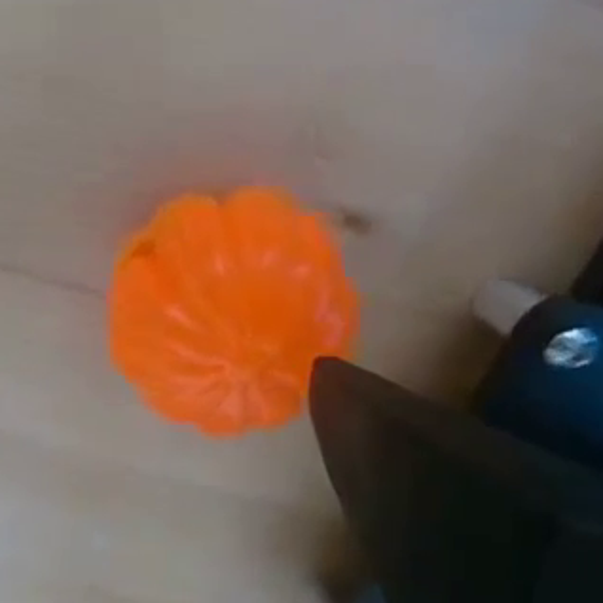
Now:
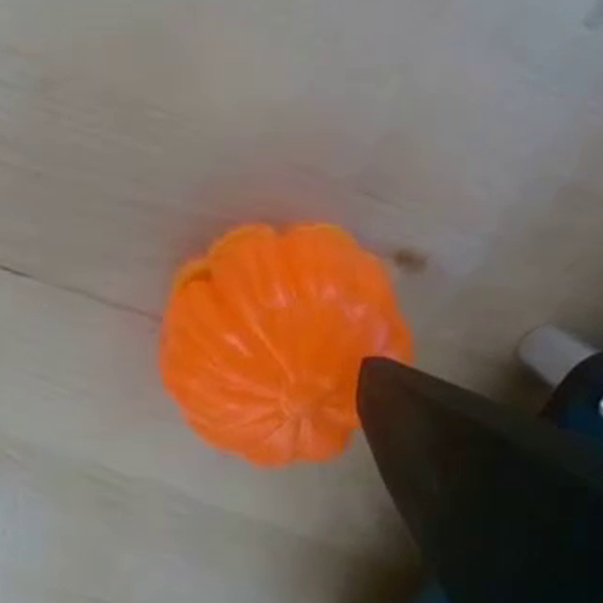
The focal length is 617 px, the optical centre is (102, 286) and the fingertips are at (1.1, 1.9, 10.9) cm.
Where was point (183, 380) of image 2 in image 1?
[132, 356]
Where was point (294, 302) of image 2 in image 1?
[234, 269]
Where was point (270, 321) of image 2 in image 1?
[211, 290]
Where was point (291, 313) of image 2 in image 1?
[231, 281]
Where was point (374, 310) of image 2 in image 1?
[316, 271]
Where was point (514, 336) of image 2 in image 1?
[468, 290]
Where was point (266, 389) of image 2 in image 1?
[211, 359]
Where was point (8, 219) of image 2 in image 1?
out of view
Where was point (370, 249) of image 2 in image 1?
[314, 208]
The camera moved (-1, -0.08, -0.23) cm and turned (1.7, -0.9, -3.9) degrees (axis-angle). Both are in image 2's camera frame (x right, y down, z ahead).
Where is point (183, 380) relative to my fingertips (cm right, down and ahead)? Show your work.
Match in image 1: (132, 356)
Lens distortion: small
With the camera's turn undone = (132, 356) rotated by (-1.7, 0.9, 3.9) degrees = (136, 377)
Parallax in x = 136 - 183 = -47 px
Pixels from centre = 136 - 102 = 34 px
Depth = (focal length * move right - pixels from centre * move ahead) / parallax = (617 * (-1) - 34 * (-0.23)) / (-47) = (-617 - (-7.82)) / (-47) = -609.18 / (-47) = 13.0 cm
Right of the camera = (x - centre x) * depth / focal length = (183 - 102) * 13.0 / 617 = 1.7 cm
Down from the camera = (y - centre y) * depth / focal length = (380 - 286) * 13.0 / 617 = 2.0 cm
From the fingertips = (right, down, depth) - fingertips = (1.7, 2.0, 13.0) - (1.1, 1.9, 10.9) = (0.6, 0.1, 2.1) cm
Would closing now pinch that exact spot? no
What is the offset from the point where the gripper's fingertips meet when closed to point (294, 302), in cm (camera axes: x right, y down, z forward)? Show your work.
Match in image 1: (234, 269)
Lens distortion: small
With the camera's turn undone = (234, 269) rotated by (-1.7, 0.9, 3.9) degrees = (244, 297)
Parallax in x = 244 - 294 = -50 px
Pixels from centre = 244 - 102 = 142 px
Depth = (focal length * move right - pixels from centre * move ahead) / parallax = (617 * (-1) - 142 * (-0.23)) / (-50) = (-617 - (-32.66)) / (-50) = -584.34 / (-50) = 11.7 cm
Right of the camera = (x - centre x) * depth / focal length = (294 - 102) * 11.7 / 617 = 3.6 cm
Down from the camera = (y - centre y) * depth / focal length = (302 - 286) * 11.7 / 617 = 0.3 cm
From the fingertips = (right, down, depth) - fingertips = (3.6, 0.3, 11.7) - (1.1, 1.9, 10.9) = (2.5, -1.6, 0.8) cm
Would closing now pinch that exact spot? maybe
